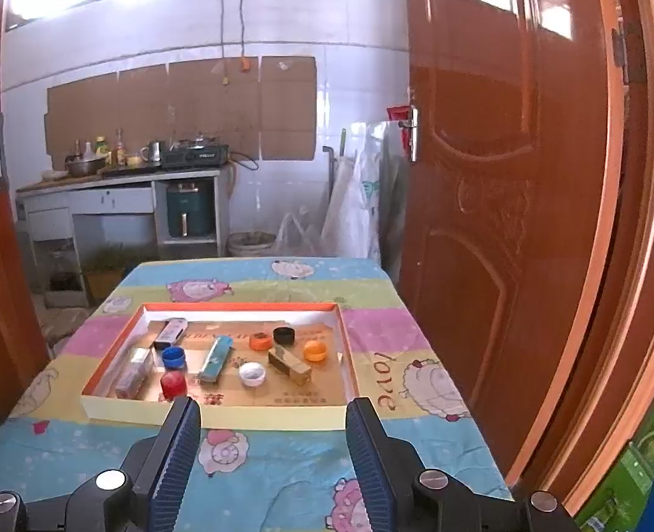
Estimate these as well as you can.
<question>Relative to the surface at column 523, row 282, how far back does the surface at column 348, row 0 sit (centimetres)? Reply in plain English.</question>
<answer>The surface at column 348, row 0 sits 132.1 centimetres further back.</answer>
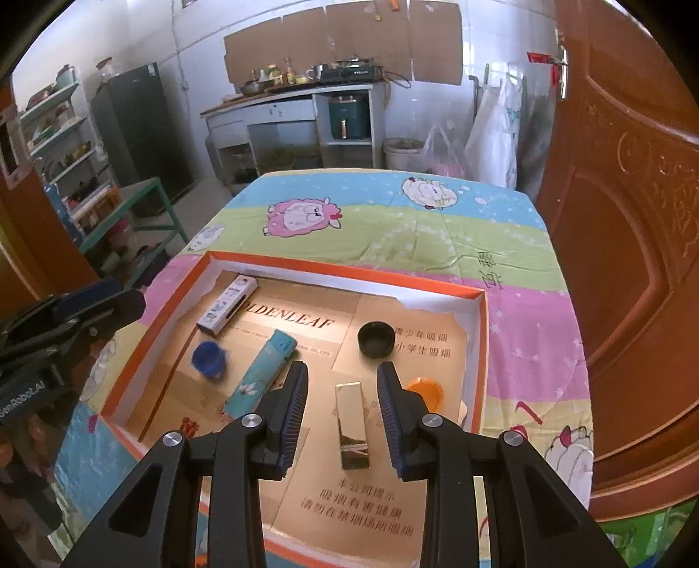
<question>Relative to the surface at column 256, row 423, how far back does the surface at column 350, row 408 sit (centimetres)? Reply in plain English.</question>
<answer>The surface at column 350, row 408 sits 9.4 centimetres further back.</answer>
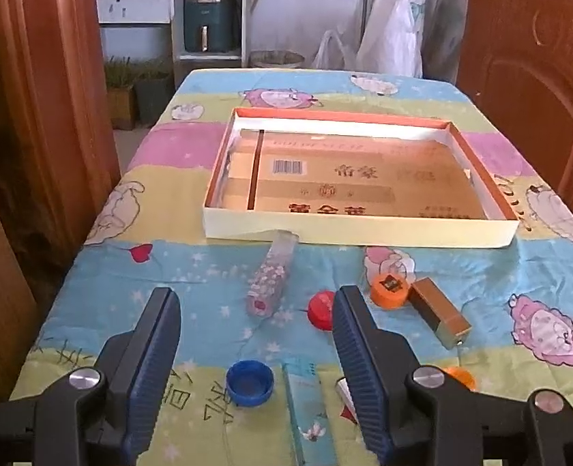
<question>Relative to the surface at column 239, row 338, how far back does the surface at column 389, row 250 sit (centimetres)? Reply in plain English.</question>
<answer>The surface at column 389, row 250 sits 8.0 centimetres further back.</answer>
